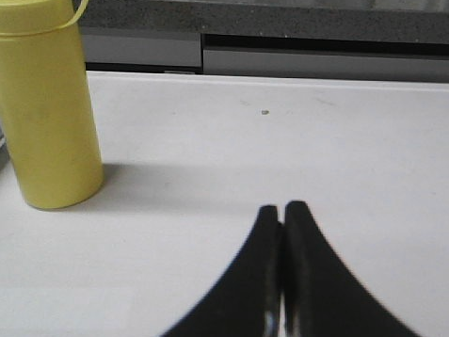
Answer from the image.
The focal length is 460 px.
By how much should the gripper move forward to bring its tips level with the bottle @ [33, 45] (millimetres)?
191 mm
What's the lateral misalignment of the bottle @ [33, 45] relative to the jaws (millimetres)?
161 mm to the left
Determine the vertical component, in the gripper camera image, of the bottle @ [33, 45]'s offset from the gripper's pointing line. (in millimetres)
7 mm up
